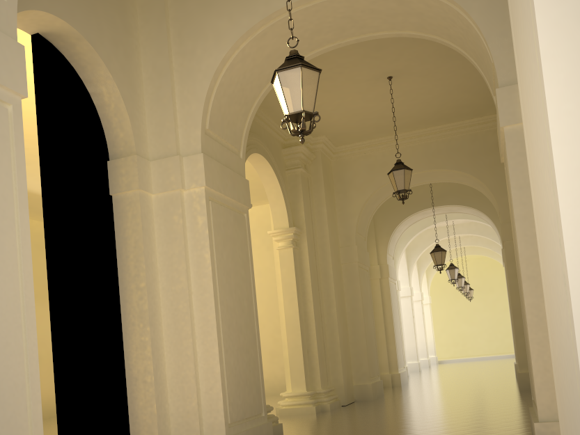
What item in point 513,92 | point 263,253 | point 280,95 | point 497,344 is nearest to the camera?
point 280,95

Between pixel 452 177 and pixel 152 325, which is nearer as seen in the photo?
pixel 152 325

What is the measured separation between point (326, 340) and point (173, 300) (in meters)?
7.53

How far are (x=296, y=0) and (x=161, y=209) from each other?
3.03m

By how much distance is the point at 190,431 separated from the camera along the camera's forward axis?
7242 mm

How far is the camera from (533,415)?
6.64 meters

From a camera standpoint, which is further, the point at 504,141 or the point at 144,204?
the point at 144,204

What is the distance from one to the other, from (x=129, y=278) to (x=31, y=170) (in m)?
9.98

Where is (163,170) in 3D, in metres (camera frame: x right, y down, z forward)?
(-1.60, -0.59, 7.96)

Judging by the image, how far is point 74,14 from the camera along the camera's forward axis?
7.15 meters

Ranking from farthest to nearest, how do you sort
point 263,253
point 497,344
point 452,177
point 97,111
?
point 497,344 > point 263,253 > point 452,177 > point 97,111

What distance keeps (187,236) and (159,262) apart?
0.49m

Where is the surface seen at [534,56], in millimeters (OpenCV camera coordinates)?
(980, -638, 2575)

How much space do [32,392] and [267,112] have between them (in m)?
10.0

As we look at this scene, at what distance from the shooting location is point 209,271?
301 inches

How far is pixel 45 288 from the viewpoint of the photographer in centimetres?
2073

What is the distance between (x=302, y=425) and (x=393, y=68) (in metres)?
7.02

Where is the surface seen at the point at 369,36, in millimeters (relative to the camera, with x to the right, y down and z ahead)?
(1095, -2457, 8899)

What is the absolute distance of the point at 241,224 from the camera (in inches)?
347

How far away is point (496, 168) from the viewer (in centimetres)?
1504

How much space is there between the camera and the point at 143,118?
26.7 ft

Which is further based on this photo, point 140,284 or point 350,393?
point 350,393

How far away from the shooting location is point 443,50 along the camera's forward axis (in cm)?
1169
